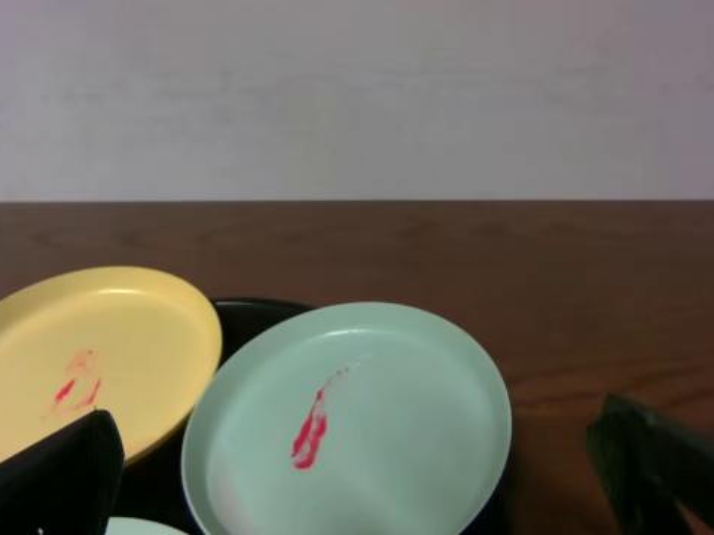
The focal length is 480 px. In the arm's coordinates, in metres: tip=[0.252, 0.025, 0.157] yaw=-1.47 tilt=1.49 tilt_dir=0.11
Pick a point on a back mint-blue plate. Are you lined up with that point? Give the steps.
Back mint-blue plate: at (348, 424)
Spot straight below the gripper: below the image
Gap right in the image ~ -0.005 m
Gap up in the image ~ 0.136 m
Image right, in the arm's axes = (cos(yaw), sin(yaw)) = (cos(-1.47), sin(-1.47)) = (0.101, -0.995)
Image up, in the arm's axes = (-sin(yaw), cos(yaw)) = (0.995, 0.101)
Move = gap right * image right + gap up * image up = -0.005 * (0.101, -0.995) + 0.136 * (0.995, 0.101) = (0.135, 0.019) m
Goal = tip + move = (0.252, 0.025) + (0.135, 0.019) = (0.387, 0.044) m
Distance to move = sqrt(0.135**2 + 0.019**2) = 0.136 m
Lined up (within 0.02 m)? 0.136 >= 0.02, so no
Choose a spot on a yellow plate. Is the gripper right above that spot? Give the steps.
Yellow plate: at (66, 364)
Spot straight below the gripper: below the image
Gap right in the image ~ -0.198 m
Gap up in the image ~ 0.185 m
Image right, in the arm's axes = (cos(yaw), sin(yaw)) = (cos(-1.47), sin(-1.47)) = (0.101, -0.995)
Image up, in the arm's axes = (-sin(yaw), cos(yaw)) = (0.995, 0.101)
Move = gap right * image right + gap up * image up = -0.198 * (0.101, -0.995) + 0.185 * (0.995, 0.101) = (0.164, 0.216) m
Goal = tip + move = (0.252, 0.025) + (0.164, 0.216) = (0.416, 0.241) m
Distance to move = sqrt(0.164**2 + 0.216**2) = 0.271 m
Lined up (within 0.02 m)? 0.271 >= 0.02, so no
